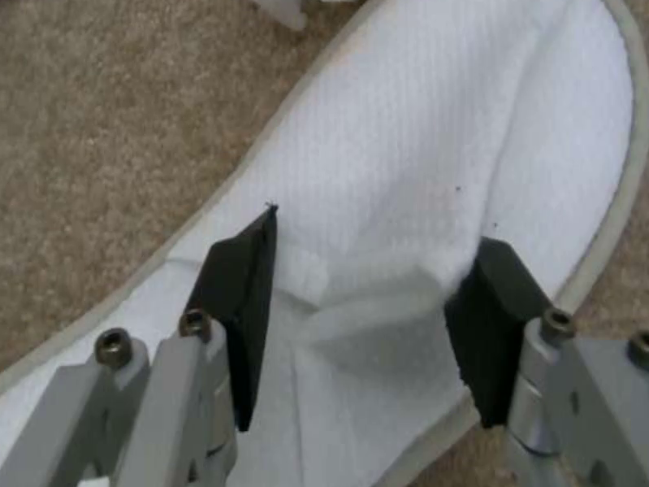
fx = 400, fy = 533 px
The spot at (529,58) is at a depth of 13.1 centimeters.
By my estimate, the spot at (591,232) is 12.6 centimeters from the camera.
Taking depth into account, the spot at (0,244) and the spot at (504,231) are 18.9 centimeters apart.
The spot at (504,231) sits 12.0 centimeters from the camera.
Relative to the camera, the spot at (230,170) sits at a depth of 15.9 centimeters.
